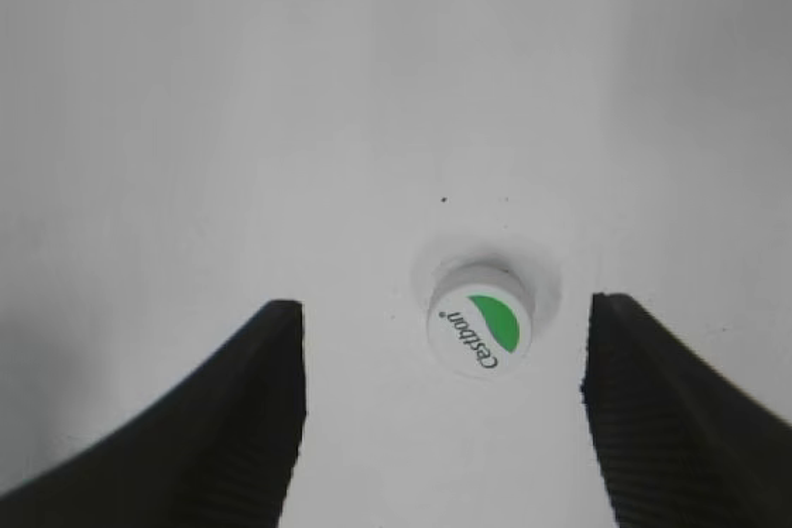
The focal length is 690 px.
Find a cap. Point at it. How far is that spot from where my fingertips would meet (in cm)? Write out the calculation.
Where the fingertips would meet: pixel (448, 349), depth ≈ 12.1 cm
Cap: pixel (477, 328), depth ≈ 20.2 cm
Forward = object depth − fingertip depth = 20.2 − 12.1 = 8.1 cm
Right of the fingertips ≈ 0.8 cm
Down from the fingertips ≈ 1.1 cm
Straight-line distance = √(forward² + right² + down²) = √(8.1² + 0.8² + 1.1²) = 8.2 cm
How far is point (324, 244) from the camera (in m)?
0.211
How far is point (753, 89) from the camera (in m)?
0.185
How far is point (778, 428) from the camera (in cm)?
7.9
